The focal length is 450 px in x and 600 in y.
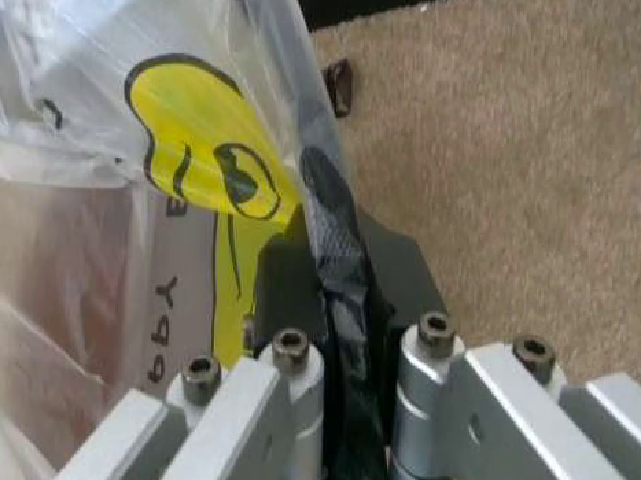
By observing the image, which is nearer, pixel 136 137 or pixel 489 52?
pixel 136 137

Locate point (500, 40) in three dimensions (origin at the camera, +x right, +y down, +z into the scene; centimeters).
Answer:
(17.0, -14.2, 43.6)

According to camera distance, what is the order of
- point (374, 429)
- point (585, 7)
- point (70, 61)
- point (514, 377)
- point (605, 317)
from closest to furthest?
1. point (514, 377)
2. point (374, 429)
3. point (70, 61)
4. point (605, 317)
5. point (585, 7)

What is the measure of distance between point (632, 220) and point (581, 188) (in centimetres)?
3.8

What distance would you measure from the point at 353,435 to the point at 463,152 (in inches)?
13.90

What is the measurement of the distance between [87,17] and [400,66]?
37.9cm

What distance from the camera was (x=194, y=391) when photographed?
0.081 meters

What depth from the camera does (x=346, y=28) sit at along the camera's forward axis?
48.8cm

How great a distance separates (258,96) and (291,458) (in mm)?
63

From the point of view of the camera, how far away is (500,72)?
0.428 metres

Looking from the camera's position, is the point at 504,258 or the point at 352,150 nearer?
the point at 504,258

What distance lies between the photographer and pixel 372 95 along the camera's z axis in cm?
45.9

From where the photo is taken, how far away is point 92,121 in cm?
13.4

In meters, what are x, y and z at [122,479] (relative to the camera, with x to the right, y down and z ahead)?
(-0.029, 0.027, 0.064)

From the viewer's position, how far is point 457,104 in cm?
43.1

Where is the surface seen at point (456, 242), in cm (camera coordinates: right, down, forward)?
(11.6, 0.1, 39.8)

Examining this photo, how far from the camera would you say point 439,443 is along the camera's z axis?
91mm

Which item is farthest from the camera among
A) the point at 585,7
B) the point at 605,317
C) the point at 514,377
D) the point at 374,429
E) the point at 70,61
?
the point at 585,7

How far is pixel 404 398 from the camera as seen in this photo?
90mm

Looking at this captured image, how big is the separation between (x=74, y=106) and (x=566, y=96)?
1.322ft

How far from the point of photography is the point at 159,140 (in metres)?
0.127

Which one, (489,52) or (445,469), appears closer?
(445,469)

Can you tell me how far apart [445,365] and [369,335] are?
17 mm
